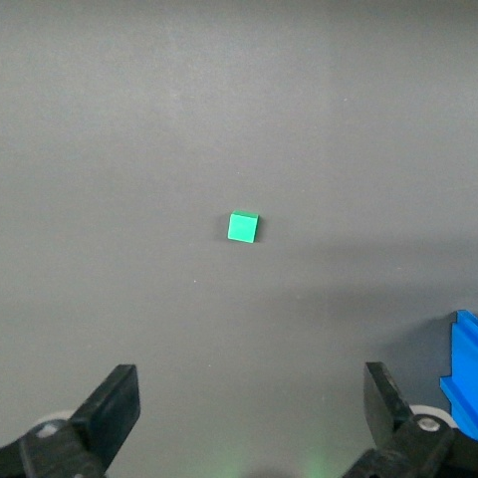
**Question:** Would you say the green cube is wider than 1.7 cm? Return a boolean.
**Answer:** True

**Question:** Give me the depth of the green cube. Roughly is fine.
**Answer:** 54 cm.

